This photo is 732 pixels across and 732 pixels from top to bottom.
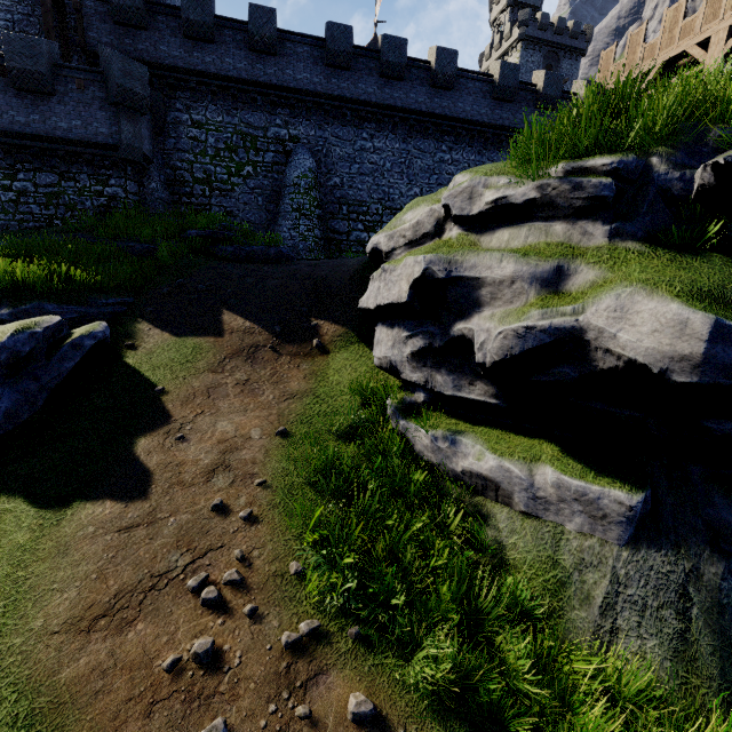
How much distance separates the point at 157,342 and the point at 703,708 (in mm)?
12659

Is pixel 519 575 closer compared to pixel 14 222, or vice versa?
pixel 519 575

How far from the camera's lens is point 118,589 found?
16.1ft

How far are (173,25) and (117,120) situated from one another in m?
6.27

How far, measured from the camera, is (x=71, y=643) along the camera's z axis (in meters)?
4.34

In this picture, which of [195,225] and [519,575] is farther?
[195,225]

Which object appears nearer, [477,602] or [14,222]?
[477,602]

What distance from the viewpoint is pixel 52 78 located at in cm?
1491

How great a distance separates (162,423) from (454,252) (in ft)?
22.3

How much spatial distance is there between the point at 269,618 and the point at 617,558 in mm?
5003

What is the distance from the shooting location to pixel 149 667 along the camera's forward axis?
427 cm

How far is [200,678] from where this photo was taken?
168 inches

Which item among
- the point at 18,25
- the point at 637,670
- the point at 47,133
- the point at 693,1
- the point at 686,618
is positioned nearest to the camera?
the point at 637,670

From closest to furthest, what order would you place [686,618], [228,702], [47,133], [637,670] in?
[228,702] → [637,670] → [686,618] → [47,133]

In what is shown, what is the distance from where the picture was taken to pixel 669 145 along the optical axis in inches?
218

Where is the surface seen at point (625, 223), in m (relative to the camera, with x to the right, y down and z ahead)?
(3.83, -2.10, 5.41)

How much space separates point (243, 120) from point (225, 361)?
1645 centimetres

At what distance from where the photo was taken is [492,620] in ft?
17.8

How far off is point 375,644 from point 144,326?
10216mm

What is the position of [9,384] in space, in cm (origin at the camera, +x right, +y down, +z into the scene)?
(-670, 35, 688)

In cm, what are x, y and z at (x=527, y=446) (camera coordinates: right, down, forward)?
(277, 138, 626)

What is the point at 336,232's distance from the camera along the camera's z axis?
72.8 ft

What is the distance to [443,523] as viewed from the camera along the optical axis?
6.73m
